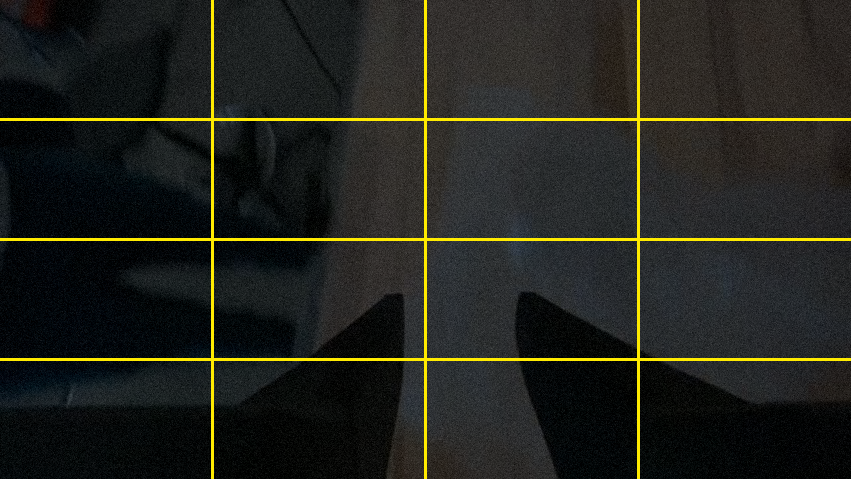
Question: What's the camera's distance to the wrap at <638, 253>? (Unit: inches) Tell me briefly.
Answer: About 14.2 inches from the camera.

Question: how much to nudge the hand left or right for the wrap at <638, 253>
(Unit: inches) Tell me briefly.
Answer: My estimate is 6.8 inches right.

